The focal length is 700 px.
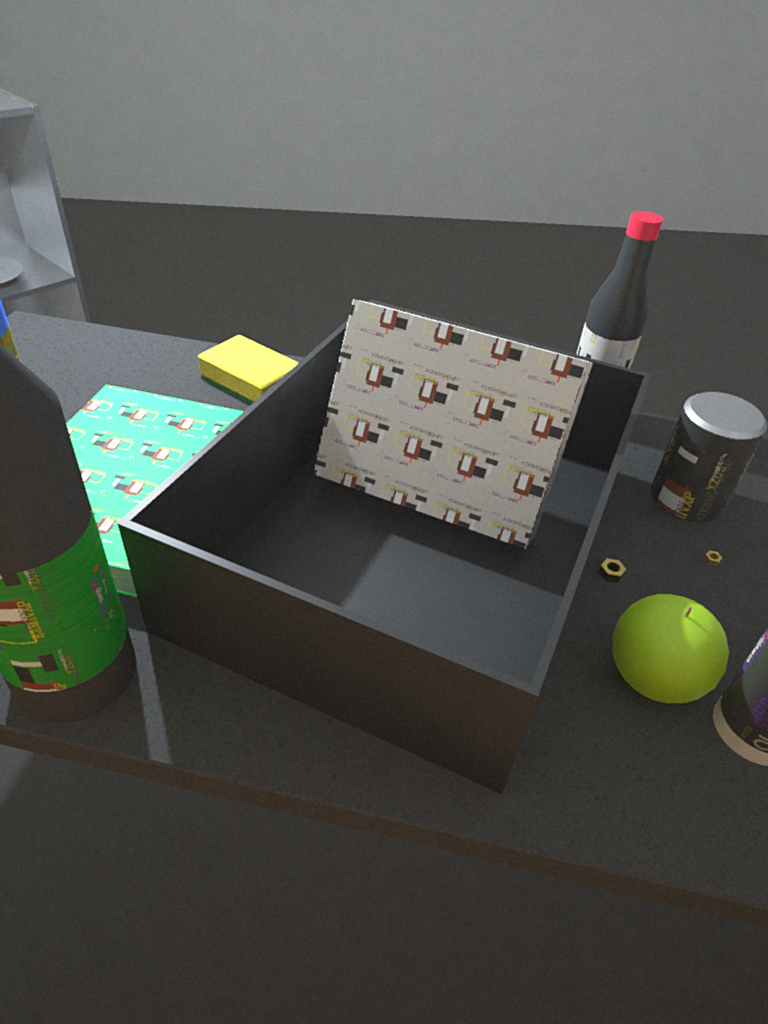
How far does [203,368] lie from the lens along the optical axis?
2.706ft

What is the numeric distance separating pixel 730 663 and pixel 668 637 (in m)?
0.11

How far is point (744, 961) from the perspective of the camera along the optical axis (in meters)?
1.18

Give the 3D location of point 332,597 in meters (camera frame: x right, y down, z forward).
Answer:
(-0.044, 0.073, 0.596)

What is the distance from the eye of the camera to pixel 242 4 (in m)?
3.05

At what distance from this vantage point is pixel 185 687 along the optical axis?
1.728 feet

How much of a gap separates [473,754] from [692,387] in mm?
2422

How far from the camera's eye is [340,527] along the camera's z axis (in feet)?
2.17

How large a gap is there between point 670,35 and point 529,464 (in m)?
3.51

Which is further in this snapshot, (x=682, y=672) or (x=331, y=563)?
(x=331, y=563)

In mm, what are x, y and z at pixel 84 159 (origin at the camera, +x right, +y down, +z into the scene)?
(-1477, -1739, 3456)

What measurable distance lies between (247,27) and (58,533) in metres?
3.48

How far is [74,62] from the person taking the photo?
318.2cm

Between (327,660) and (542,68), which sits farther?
(542,68)

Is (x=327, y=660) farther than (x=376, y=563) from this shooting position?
No

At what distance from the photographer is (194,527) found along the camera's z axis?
56.6 cm

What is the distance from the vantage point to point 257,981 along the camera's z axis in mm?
1119
